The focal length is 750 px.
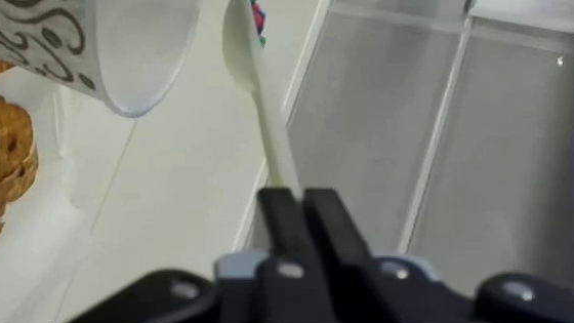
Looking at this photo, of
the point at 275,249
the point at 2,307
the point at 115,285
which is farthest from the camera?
the point at 115,285

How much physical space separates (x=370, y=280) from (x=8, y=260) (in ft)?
0.941

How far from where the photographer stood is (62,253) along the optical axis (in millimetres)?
405

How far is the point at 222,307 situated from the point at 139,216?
1.321ft

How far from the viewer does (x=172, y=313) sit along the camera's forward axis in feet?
0.372

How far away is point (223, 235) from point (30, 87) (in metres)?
0.184

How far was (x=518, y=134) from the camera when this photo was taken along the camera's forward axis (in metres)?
0.529

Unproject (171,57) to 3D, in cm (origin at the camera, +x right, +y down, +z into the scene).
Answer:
(-4.6, -4.1, 29.7)

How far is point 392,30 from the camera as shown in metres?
0.566

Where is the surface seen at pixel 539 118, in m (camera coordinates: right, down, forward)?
(0.163, -0.028, 0.532)

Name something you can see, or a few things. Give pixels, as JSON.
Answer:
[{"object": "white spoon", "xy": [256, 80]}]

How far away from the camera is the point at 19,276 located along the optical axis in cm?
37.1

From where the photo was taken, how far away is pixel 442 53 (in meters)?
0.555

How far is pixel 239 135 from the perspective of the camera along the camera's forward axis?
0.533m

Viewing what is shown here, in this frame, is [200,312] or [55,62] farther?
[55,62]

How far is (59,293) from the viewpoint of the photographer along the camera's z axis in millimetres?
488

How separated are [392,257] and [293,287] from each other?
25mm
